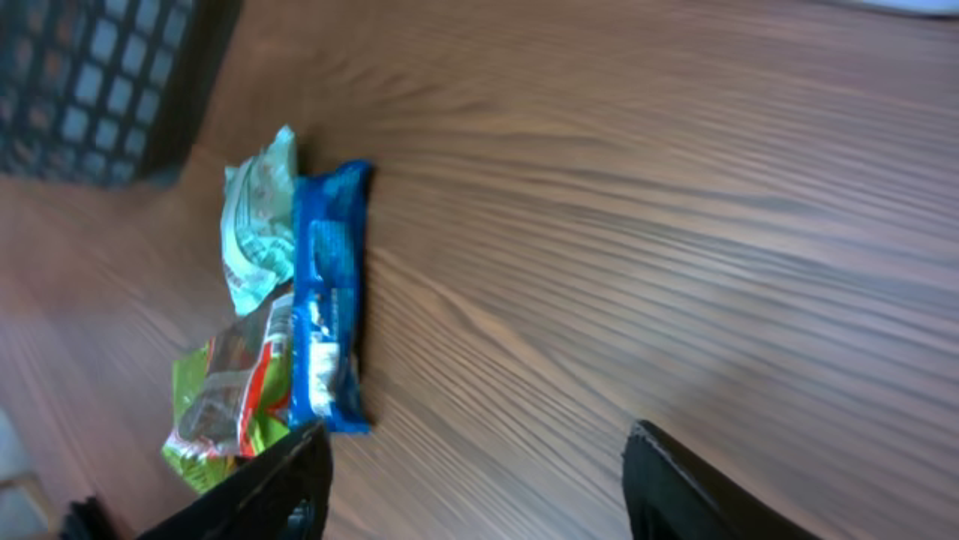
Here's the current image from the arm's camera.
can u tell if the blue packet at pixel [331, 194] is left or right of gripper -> Left, that's it.
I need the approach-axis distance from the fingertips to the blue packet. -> The blue packet: 24.8 centimetres.
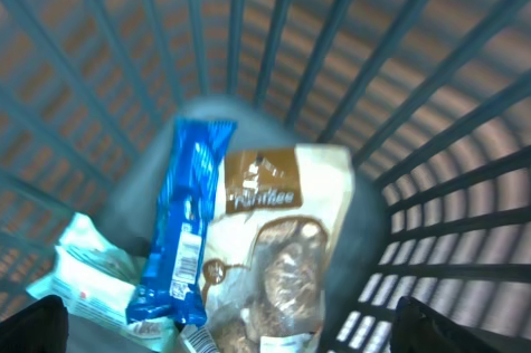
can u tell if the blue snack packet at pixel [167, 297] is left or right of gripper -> Left, that's it.
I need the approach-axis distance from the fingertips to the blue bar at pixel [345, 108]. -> The blue bar at pixel [345, 108]: 20.4 centimetres.
